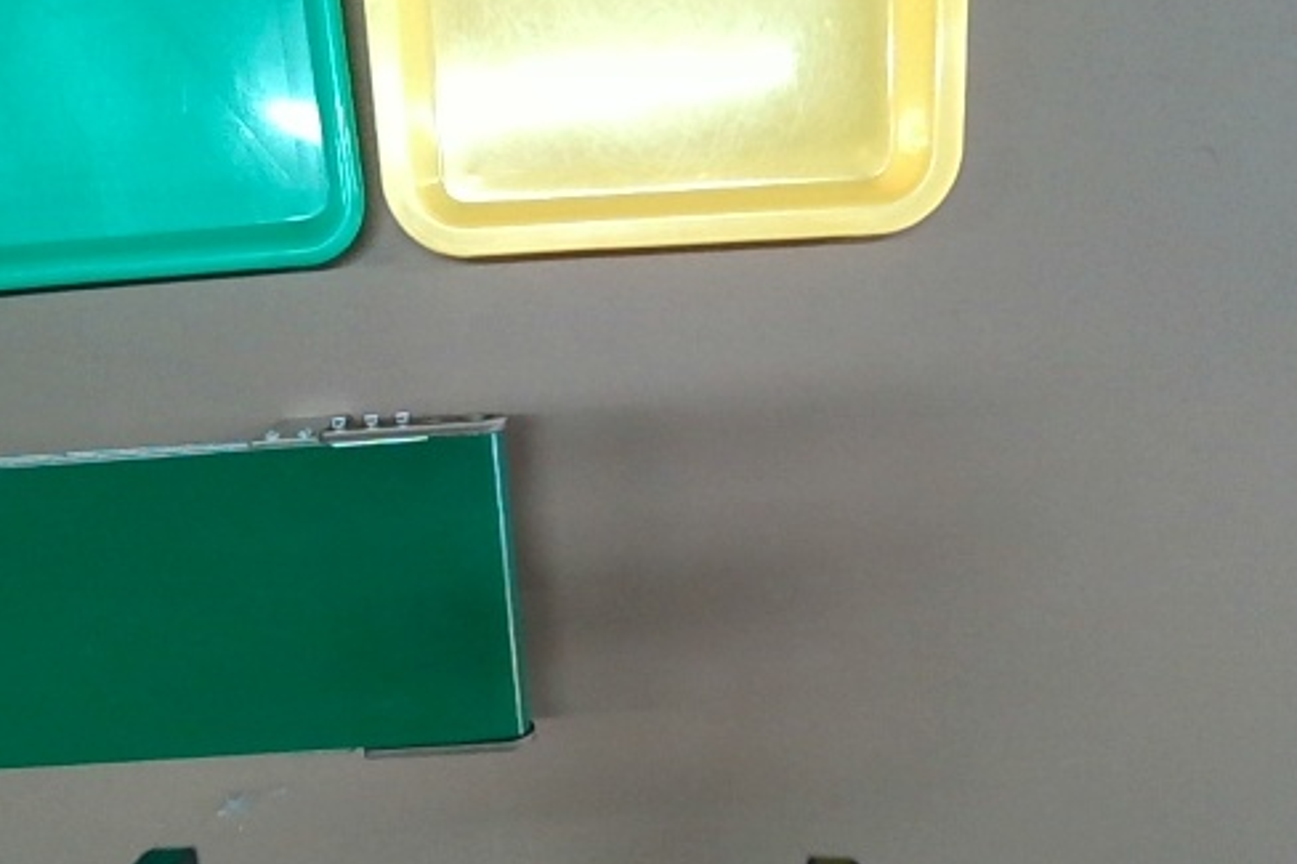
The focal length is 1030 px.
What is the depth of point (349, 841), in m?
0.591
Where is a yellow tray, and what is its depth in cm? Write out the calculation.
Pixel: (657, 54)
Endpoints: (370, 62), (966, 62)
Size in pixels = 966 - 370 = 596 px
Physical size ~ 26.6 cm
Depth = focal length * physical size / size in pixels = 1030 * 26.6 / 596 = 46.0 cm
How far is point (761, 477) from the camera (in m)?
0.533
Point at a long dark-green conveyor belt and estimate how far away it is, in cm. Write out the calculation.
Pixel: (126, 610)
Endpoints: (112, 453), (128, 761)
Size in pixels = sqrt((128 - 112)**2 + (761 - 453)**2) = 308 px
Physical size ~ 15.1 cm
Depth = focal length * physical size / size in pixels = 1030 * 15.1 / 308 = 50.5 cm
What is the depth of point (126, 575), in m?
0.475
